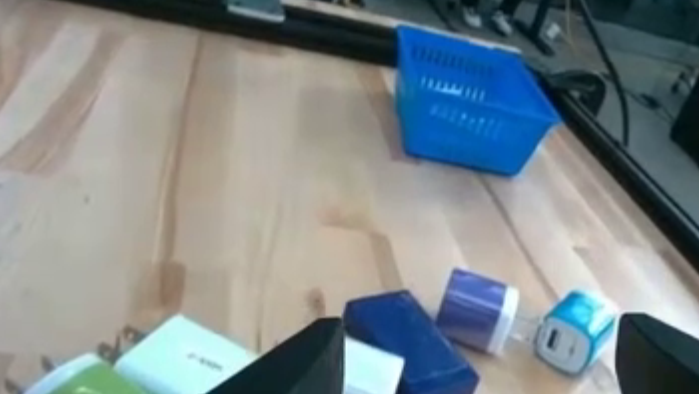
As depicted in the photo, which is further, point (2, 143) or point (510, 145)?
point (510, 145)

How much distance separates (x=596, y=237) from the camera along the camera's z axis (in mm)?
441

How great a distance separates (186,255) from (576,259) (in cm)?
24.1

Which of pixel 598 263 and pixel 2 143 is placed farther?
pixel 598 263

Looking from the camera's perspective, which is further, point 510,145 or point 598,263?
point 510,145

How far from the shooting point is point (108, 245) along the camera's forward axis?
321mm

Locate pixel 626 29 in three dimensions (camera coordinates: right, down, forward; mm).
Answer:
(2153, -1308, 4895)

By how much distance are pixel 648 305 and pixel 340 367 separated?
33.5 cm

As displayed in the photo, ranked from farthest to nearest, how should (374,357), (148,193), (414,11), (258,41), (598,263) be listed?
(414,11) > (258,41) > (598,263) > (148,193) > (374,357)

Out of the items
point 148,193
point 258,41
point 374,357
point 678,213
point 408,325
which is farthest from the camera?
point 258,41

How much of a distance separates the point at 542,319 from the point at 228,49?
38.8cm

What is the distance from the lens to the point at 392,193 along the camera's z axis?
429 millimetres

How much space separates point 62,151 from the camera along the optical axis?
0.385m

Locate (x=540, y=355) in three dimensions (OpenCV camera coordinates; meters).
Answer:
(0.096, 0.079, 0.314)

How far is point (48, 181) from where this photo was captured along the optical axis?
0.357 meters

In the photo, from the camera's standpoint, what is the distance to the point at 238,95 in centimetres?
50.9

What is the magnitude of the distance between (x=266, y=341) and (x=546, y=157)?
350 millimetres

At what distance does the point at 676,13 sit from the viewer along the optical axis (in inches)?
192.68

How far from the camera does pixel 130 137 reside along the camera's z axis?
41.6 cm

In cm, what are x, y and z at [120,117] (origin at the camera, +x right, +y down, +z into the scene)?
(-14.1, -4.9, 43.3)

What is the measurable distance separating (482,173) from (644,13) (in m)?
5.116

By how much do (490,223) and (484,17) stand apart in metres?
4.135

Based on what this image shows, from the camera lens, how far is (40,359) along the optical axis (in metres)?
0.254
